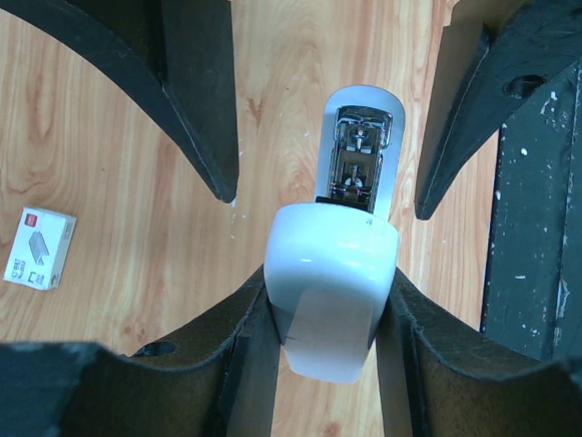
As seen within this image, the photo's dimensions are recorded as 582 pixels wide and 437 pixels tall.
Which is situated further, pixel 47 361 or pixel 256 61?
pixel 256 61

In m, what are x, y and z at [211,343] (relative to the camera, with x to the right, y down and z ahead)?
(-0.014, 0.022, 0.079)

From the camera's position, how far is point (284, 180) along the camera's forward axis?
0.34 meters

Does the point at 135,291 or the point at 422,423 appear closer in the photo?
the point at 422,423

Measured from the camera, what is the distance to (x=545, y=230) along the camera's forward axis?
13.62 inches

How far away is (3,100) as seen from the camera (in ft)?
1.12

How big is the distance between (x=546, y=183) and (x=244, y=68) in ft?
0.88

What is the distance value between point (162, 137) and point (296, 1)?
15.2 cm

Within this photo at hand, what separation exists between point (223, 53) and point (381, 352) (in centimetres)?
11.5

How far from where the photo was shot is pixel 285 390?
1.126ft

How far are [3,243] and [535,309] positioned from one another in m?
0.42

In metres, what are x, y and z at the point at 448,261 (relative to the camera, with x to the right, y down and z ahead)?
(0.130, 0.035, 0.347)

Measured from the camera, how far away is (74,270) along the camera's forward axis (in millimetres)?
340

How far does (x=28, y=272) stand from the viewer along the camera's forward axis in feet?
1.06

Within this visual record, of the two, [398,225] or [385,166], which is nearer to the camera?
[385,166]

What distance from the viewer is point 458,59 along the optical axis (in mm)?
106

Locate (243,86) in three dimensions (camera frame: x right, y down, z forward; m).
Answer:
(-0.036, -0.104, 0.346)

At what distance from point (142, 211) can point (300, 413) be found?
0.20 meters

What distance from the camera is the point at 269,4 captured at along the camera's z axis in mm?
347

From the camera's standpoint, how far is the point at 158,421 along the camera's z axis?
4.7 centimetres

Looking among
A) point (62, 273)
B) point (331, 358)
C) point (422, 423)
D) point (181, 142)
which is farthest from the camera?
point (62, 273)

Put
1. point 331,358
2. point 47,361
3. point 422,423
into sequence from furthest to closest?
point 331,358, point 422,423, point 47,361

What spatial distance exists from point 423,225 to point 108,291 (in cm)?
25.0
